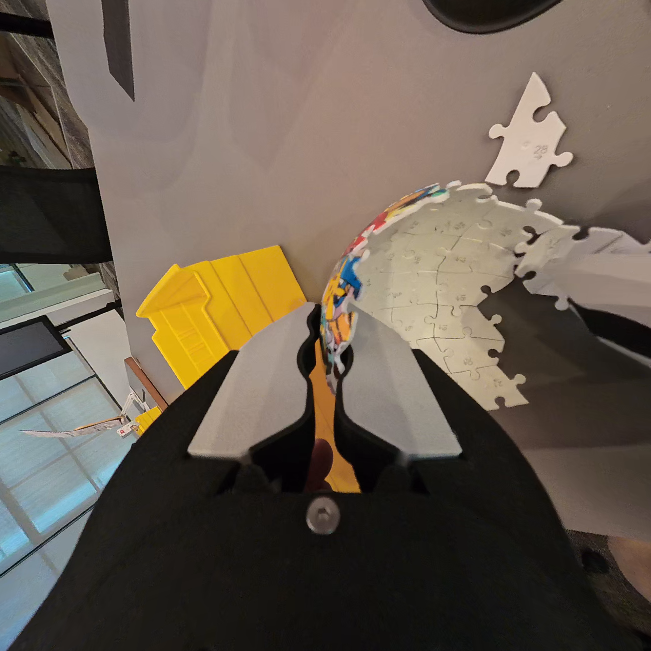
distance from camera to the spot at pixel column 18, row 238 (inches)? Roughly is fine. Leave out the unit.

34

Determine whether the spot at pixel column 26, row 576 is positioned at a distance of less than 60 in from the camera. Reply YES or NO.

NO

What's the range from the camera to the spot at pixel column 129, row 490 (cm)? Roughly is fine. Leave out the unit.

6

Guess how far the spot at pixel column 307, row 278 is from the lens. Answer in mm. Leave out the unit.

266

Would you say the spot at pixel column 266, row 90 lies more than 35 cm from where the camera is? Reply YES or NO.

NO

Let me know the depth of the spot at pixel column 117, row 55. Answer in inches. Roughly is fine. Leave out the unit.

12

